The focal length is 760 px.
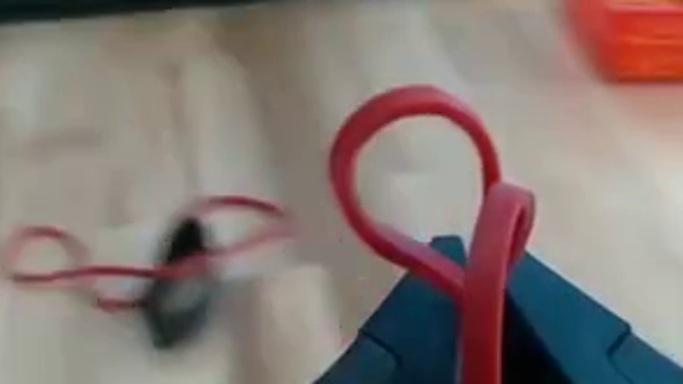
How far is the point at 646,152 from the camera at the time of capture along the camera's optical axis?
15.15 inches

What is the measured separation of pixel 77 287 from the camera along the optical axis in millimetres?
320

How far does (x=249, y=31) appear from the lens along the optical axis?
1.511 feet

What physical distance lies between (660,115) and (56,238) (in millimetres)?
316

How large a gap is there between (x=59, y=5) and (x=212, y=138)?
0.152 metres

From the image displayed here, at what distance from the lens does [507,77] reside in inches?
16.98

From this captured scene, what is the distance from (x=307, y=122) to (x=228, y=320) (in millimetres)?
128

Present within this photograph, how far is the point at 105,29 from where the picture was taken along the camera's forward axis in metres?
0.459

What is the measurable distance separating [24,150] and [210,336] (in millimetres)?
150

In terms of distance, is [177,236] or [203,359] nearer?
[203,359]

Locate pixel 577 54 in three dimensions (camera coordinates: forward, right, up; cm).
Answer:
(44.8, 14.6, 8.4)

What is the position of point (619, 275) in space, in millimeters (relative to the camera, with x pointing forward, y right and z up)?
(325, 123, -37)

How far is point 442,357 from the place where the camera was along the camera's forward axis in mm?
69

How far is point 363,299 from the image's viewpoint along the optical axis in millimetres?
316

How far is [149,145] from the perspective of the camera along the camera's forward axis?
1.256ft

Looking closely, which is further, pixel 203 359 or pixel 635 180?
pixel 635 180

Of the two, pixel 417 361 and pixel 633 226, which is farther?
pixel 633 226

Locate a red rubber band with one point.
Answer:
(451, 224)
